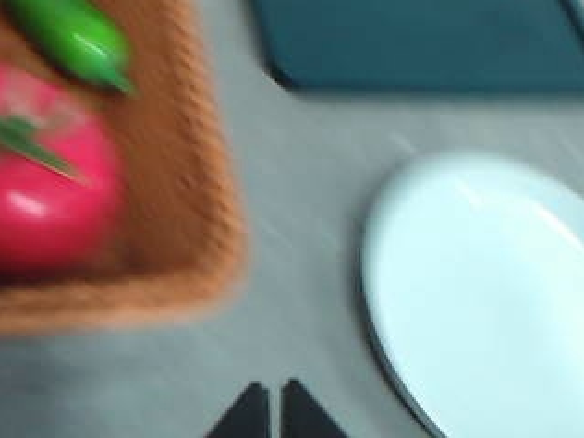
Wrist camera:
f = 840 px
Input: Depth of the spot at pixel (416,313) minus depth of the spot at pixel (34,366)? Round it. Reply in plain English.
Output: Subtracting the depth of the spot at pixel (34,366) from that of the spot at pixel (416,313) gives 0.08 m.
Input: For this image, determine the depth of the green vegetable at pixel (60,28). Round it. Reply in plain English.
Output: The camera is separated from the green vegetable at pixel (60,28) by 0.37 m.
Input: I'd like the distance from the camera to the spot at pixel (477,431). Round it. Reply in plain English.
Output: Looking through the camera, the spot at pixel (477,431) is about 0.40 m away.
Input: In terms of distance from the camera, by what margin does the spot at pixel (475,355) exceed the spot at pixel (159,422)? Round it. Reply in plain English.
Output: From the viewpoint, the spot at pixel (475,355) is farther than the spot at pixel (159,422) by approximately 0.08 m.
